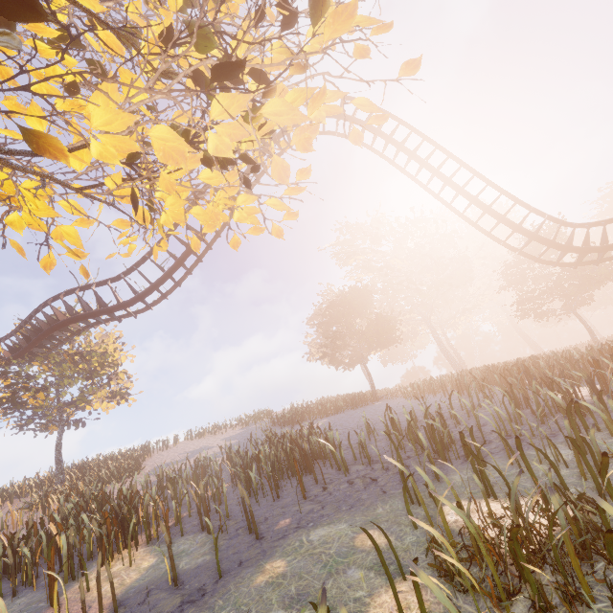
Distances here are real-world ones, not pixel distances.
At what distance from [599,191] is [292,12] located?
268ft

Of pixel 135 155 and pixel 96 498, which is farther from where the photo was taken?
pixel 96 498

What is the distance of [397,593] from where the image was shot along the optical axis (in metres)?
3.19

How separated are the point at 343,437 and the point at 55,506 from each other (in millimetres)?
15144

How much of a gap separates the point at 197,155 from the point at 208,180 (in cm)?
123

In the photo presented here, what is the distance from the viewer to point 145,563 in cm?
631

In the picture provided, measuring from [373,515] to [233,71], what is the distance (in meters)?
6.76

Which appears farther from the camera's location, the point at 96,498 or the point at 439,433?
the point at 96,498

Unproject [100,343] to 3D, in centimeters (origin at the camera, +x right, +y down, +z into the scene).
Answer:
(-1479, 264, 2197)

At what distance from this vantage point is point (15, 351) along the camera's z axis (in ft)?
62.6

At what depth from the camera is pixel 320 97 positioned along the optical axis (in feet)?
12.9

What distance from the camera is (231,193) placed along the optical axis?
16.6 feet

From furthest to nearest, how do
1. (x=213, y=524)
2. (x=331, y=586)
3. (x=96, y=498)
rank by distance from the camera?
1. (x=96, y=498)
2. (x=213, y=524)
3. (x=331, y=586)

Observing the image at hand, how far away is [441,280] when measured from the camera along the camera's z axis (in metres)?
35.9

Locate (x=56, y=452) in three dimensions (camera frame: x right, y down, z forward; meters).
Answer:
(-15.56, 9.08, 19.05)

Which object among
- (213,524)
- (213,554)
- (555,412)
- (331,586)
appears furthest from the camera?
(555,412)

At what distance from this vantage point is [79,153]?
14.6 ft

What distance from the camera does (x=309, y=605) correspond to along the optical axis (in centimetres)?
370

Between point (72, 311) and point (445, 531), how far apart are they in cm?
1754

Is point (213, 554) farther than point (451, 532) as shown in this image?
Yes

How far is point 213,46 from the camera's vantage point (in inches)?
164

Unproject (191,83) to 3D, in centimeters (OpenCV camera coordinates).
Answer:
(-210, -405, 557)

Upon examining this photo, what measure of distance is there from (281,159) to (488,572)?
216 inches
